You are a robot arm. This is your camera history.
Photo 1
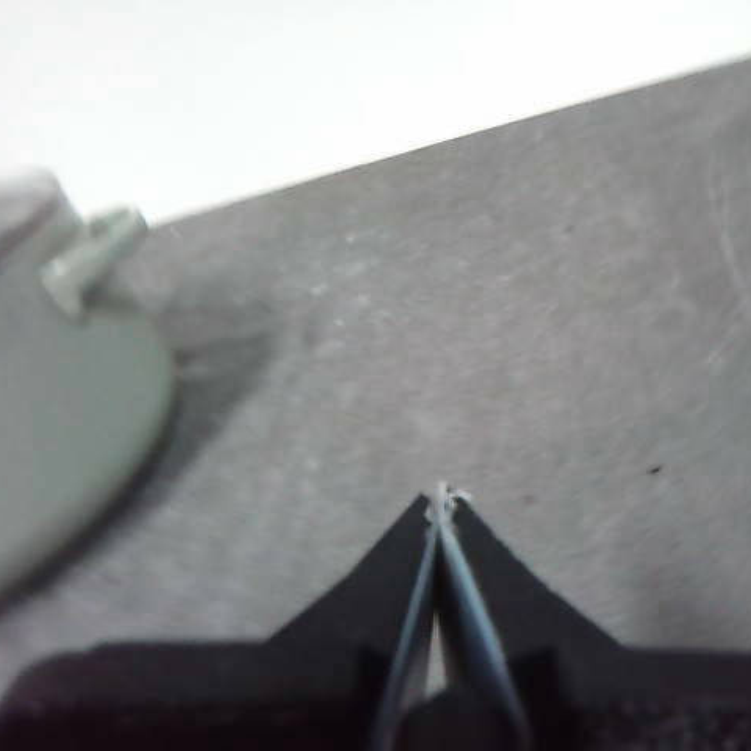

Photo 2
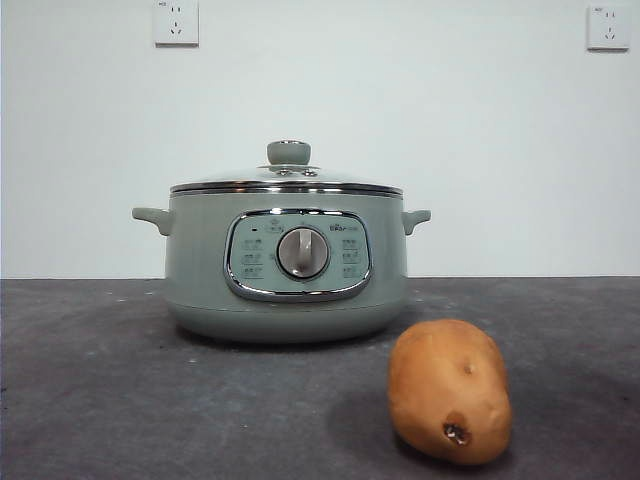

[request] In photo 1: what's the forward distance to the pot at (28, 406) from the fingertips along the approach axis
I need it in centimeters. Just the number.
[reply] 16.9
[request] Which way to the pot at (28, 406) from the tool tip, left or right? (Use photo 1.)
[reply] left
